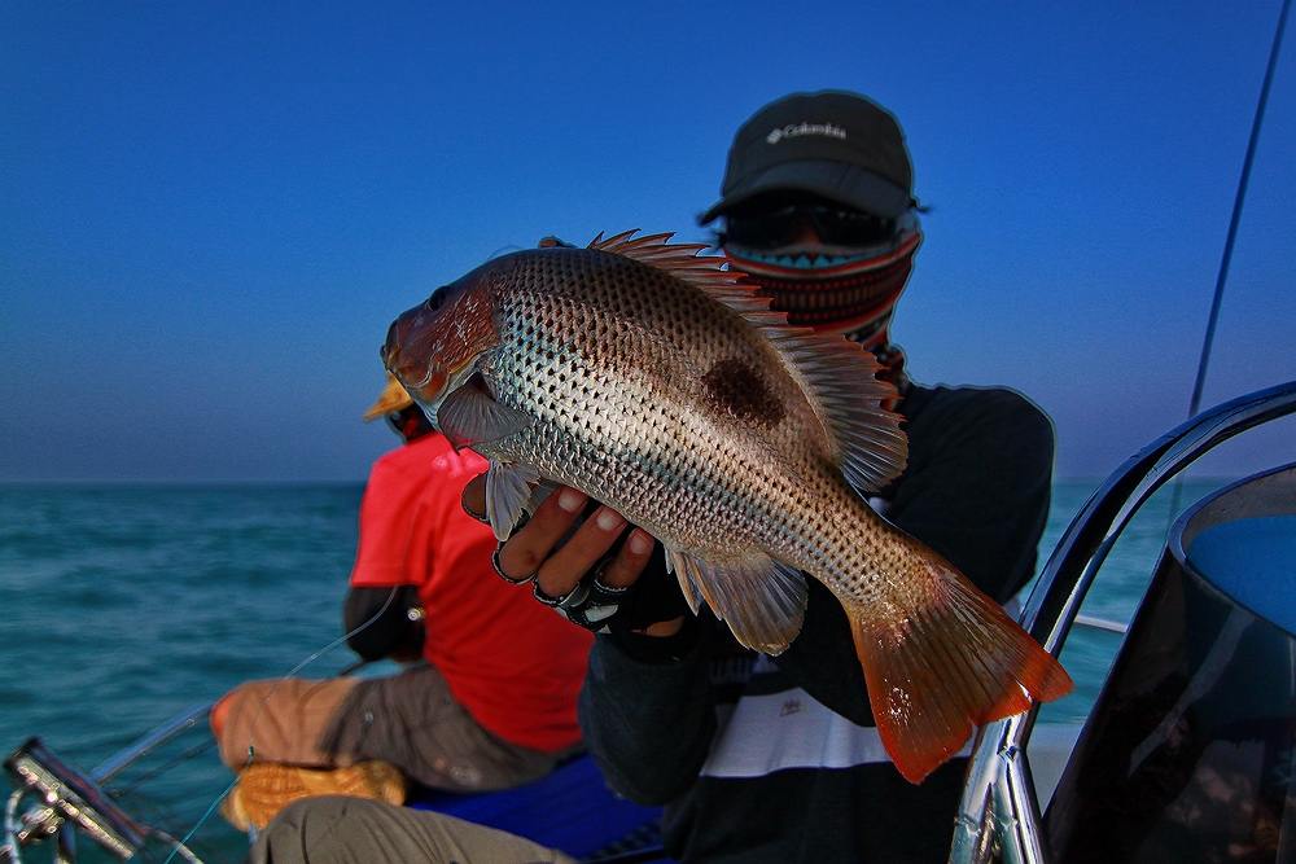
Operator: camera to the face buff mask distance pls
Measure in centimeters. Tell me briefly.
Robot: Roughly 96.7 cm.
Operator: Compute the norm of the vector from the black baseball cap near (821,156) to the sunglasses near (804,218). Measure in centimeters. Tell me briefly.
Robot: ~6.9 cm
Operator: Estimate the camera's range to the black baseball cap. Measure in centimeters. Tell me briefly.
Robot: Around 101.6 cm.
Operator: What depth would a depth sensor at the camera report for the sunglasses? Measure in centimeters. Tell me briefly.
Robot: 99.5 cm, roughly.
